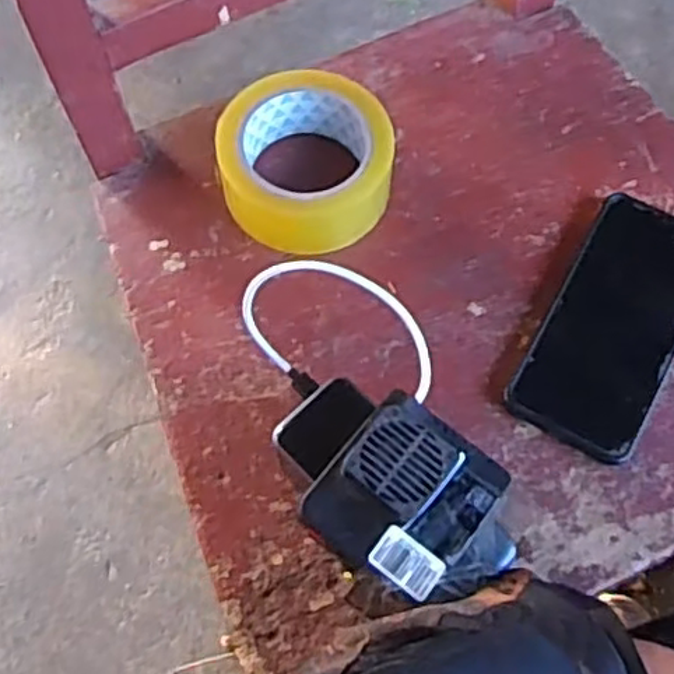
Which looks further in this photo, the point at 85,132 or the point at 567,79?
the point at 567,79

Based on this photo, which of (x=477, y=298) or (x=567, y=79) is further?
(x=567, y=79)

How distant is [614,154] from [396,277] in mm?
177

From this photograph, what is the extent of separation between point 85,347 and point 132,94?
38.0 cm

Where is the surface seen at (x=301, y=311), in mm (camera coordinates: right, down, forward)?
(-22, -16, 515)

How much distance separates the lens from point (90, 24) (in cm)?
46.8

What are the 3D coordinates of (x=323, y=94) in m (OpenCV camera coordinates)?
(-0.008, -0.154, 0.525)

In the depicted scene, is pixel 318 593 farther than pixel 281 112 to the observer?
No

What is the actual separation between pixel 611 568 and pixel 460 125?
0.298 m

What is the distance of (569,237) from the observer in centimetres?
53.2

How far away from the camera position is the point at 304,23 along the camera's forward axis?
120.7 cm

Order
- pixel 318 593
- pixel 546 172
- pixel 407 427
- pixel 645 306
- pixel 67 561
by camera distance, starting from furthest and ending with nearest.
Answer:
pixel 67 561
pixel 546 172
pixel 645 306
pixel 318 593
pixel 407 427

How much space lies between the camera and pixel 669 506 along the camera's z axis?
1.538 feet

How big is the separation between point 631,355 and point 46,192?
0.832 meters

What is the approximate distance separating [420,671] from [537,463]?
0.255m

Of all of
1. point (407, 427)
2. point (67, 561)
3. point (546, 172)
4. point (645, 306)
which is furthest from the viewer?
point (67, 561)

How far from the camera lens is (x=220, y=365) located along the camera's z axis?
0.500 metres

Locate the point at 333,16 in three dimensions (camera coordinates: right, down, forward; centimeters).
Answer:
(-0.5, -47.0, 121.4)

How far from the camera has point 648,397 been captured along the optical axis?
1.582 feet

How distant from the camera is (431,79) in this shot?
1.903ft

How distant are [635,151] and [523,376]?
0.618ft

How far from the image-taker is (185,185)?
55.5cm

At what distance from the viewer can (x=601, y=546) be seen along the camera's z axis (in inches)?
18.09
